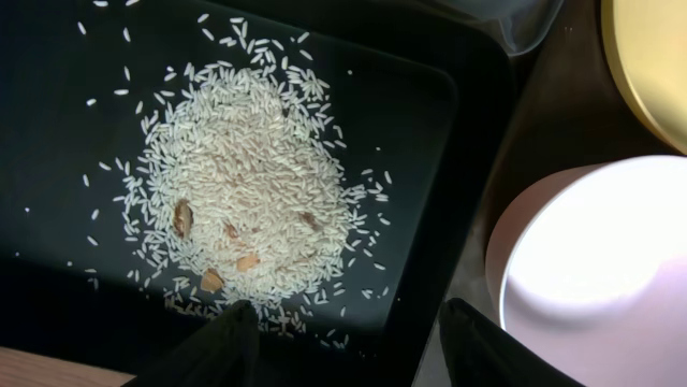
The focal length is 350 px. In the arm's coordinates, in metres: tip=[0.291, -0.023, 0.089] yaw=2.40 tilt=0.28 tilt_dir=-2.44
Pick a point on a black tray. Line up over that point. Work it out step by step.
Black tray: pixel (423, 100)
Where the gripper would land: (337, 225)
Offset right in the picture ≈ 0.044 m
Offset up in the picture ≈ 0.066 m
Picture right, in the arm's axes = (cos(yaw), sin(yaw)) = (cos(2.40), sin(2.40)) = (-0.737, 0.675)
Picture up, in the arm's axes = (-sin(yaw), cos(yaw)) = (-0.675, -0.737)
Move = offset right × picture right + offset up × picture up = 0.044 × (-0.737, 0.675) + 0.066 × (-0.675, -0.737) = (-0.077, -0.019) m
Goal = tip + move = (0.291, -0.023) + (-0.077, -0.019) = (0.214, -0.042) m
Distance to move = √((-0.077)² + (-0.019)²) = 0.079 m
Lined up before moving (within 0.02 m)? 0.079 ≥ 0.02, so no
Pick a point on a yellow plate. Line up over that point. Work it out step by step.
Yellow plate: pixel (642, 23)
Where the gripper would land: (337, 225)
Offset right in the picture ≈ 0.149 m
Offset up in the picture ≈ 0.104 m
Picture right, in the arm's axes = (cos(yaw), sin(yaw)) = (cos(2.40), sin(2.40)) = (-0.737, 0.675)
Picture up, in the arm's axes = (-sin(yaw), cos(yaw)) = (-0.675, -0.737)
Move = offset right × picture right + offset up × picture up = 0.149 × (-0.737, 0.675) + 0.104 × (-0.675, -0.737) = (-0.180, 0.024) m
Goal = tip + move = (0.291, -0.023) + (-0.180, 0.024) = (0.111, 0.001) m
Distance to move = √((-0.180)² + 0.024²) = 0.182 m
Lined up before moving (within 0.02 m)? 0.182 ≥ 0.02, so no
